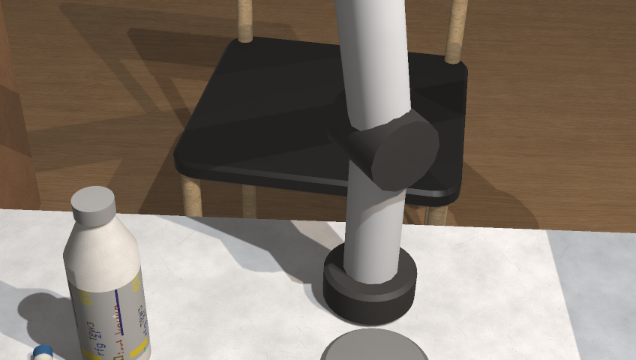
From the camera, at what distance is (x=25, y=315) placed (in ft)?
2.515

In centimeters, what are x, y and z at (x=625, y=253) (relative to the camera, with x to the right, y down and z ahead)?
(29.0, 6.9, 85.1)

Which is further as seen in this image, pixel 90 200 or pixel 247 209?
pixel 247 209

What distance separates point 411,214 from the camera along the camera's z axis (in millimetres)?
1999

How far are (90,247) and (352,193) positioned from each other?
20.6cm

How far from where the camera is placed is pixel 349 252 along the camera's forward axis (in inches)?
29.52

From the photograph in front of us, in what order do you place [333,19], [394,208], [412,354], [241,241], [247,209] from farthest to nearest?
[333,19], [247,209], [241,241], [394,208], [412,354]

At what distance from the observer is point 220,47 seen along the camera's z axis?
2583mm

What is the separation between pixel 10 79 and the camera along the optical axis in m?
1.771

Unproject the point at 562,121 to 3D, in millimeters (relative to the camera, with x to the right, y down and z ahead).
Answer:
(626, -149, 2317)

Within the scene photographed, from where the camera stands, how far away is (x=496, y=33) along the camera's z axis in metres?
2.696

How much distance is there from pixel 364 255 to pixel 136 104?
1688mm

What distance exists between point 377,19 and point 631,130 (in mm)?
1857

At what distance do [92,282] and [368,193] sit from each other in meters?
0.217

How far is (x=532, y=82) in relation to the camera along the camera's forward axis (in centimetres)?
247.4

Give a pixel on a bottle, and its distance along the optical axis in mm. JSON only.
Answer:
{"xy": [105, 280], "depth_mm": 650}

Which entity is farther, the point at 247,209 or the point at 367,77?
the point at 247,209

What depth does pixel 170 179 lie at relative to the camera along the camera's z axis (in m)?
2.079
